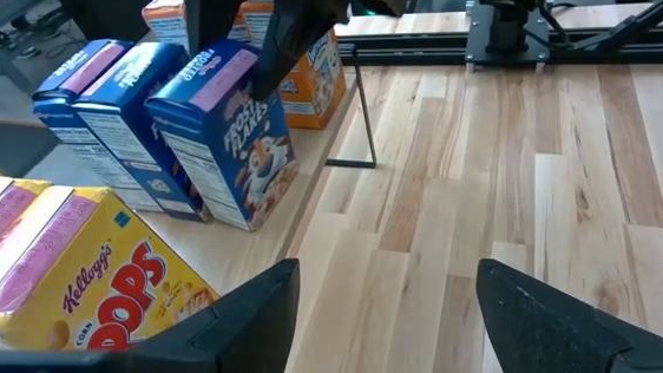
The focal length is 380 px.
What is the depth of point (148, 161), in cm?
26.3
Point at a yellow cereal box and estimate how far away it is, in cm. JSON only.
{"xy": [98, 288], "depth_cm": 17.5}
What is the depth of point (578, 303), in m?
0.077
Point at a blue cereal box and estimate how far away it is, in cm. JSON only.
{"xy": [223, 130], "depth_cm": 24.0}
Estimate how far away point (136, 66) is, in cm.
25.0
